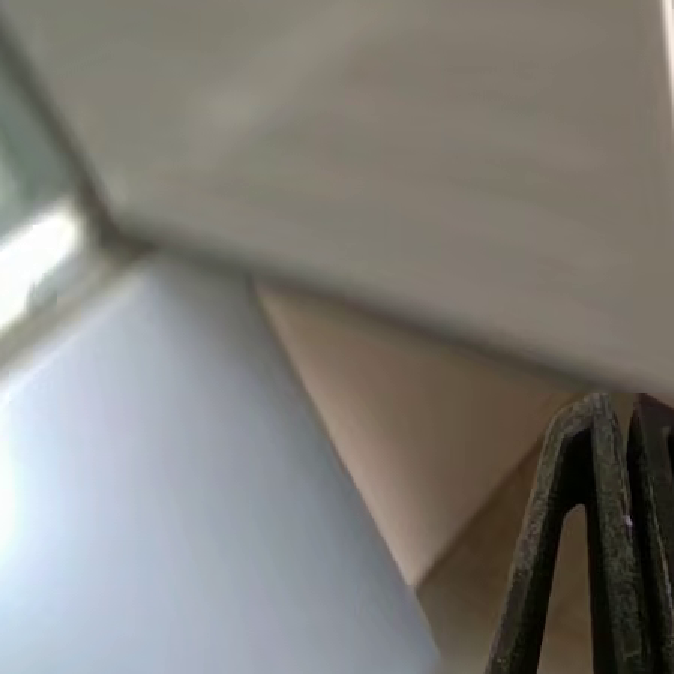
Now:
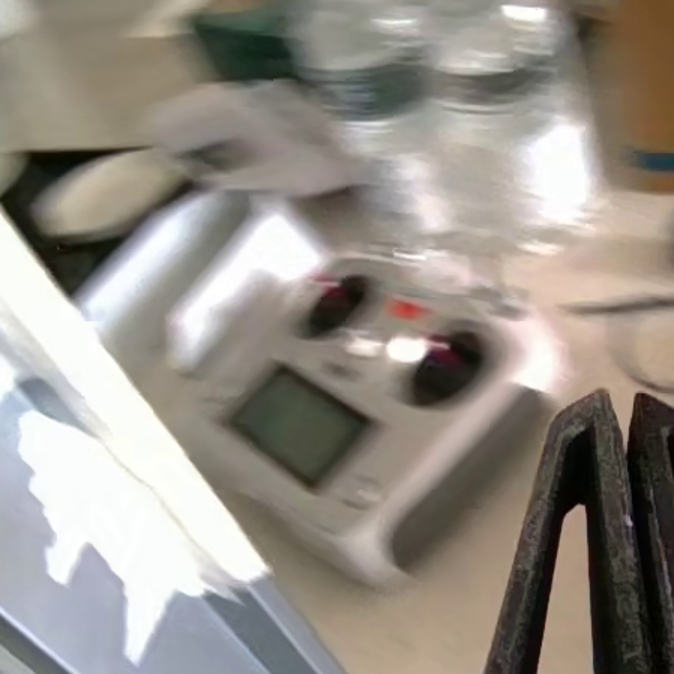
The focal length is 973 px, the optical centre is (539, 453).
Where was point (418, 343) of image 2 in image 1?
out of view
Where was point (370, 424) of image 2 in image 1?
out of view
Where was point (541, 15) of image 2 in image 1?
out of view
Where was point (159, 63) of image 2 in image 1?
out of view
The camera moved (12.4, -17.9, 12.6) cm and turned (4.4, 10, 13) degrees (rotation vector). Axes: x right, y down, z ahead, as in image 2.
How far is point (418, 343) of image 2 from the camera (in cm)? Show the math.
In image 1: out of view, so can't triangulate
Depth by eye ~ 49.5 cm
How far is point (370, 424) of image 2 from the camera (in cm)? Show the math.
In image 1: out of view, so can't triangulate
Depth by eye ~ 46.8 cm
